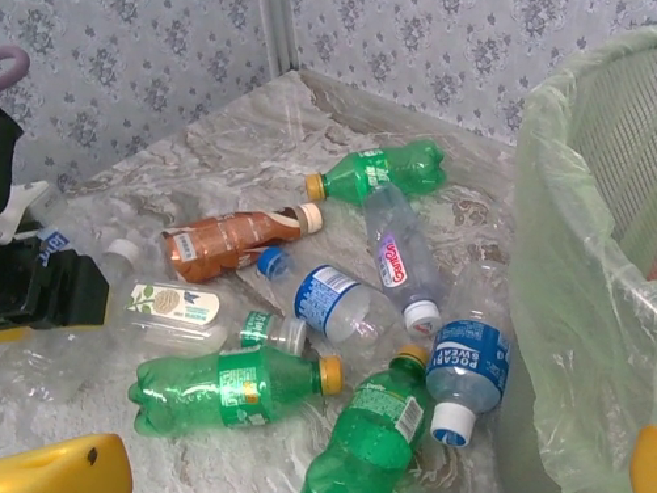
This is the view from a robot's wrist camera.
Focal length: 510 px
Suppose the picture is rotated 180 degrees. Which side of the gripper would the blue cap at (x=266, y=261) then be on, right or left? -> right
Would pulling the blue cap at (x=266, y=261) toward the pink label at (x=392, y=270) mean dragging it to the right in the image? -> yes
